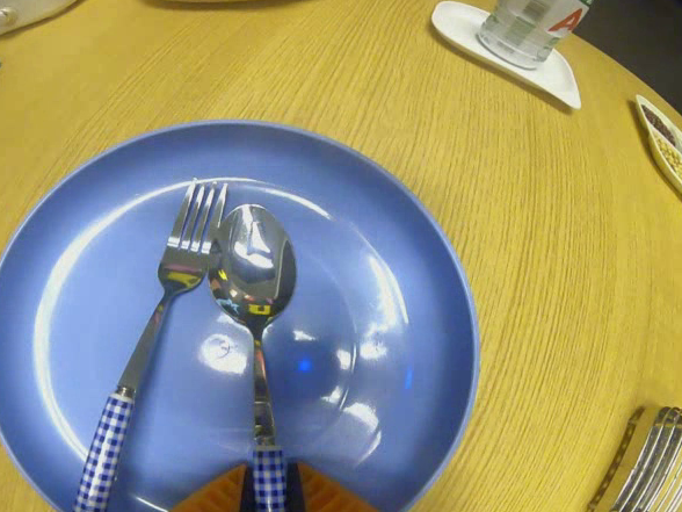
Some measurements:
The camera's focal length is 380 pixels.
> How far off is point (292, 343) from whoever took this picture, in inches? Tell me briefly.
Depth: 5.9 inches.
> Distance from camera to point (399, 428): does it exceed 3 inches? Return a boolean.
True
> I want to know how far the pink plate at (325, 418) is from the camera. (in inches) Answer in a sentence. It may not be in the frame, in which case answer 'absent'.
absent
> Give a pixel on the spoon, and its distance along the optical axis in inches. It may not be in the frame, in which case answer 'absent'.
(253, 282), 6.0 inches
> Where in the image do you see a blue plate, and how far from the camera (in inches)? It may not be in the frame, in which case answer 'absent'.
(80, 271), 5.6 inches
